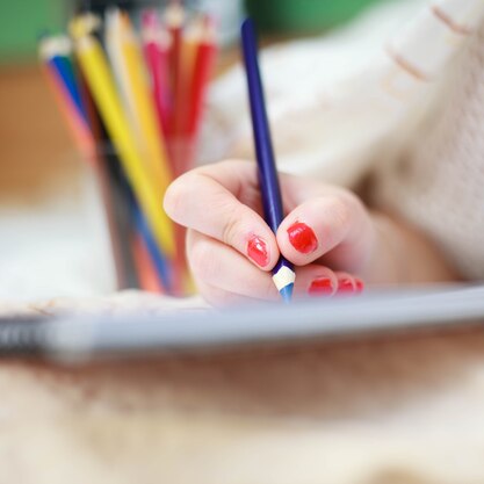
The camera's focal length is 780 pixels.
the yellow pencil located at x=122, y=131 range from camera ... 52.4 cm
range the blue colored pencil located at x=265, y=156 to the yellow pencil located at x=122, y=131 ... 18.1 cm
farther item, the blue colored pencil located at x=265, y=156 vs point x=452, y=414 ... the blue colored pencil located at x=265, y=156
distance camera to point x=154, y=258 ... 51.3 cm
